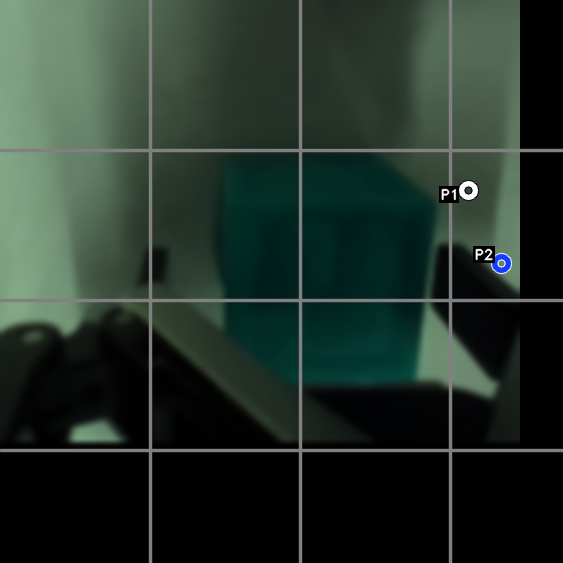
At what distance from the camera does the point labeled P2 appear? Approx. 198 millimeters.
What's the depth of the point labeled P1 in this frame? Approx. 185 millimeters.
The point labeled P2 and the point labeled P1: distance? Approx. 33 millimeters.
